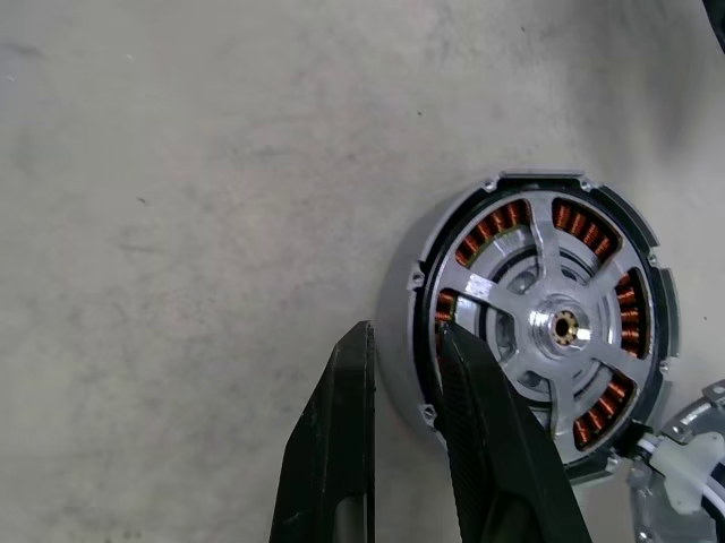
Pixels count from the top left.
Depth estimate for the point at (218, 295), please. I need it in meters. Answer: About 0.115 m from the camera.
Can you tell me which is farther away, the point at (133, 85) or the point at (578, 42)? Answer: The point at (578, 42) is farther.
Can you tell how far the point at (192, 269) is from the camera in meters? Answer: The depth is 0.113 m.
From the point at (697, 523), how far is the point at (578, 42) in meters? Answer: The distance is about 0.169 m.
